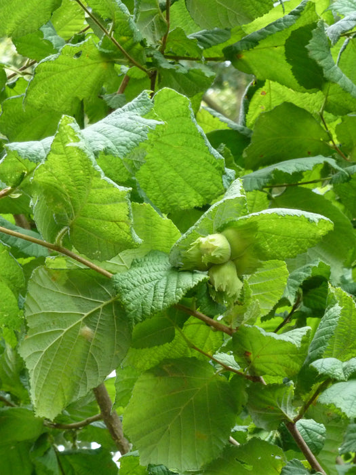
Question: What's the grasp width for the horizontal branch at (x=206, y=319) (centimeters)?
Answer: 0.4 centimeters

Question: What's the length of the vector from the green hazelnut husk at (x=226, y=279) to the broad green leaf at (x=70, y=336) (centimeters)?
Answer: 10.5 centimeters

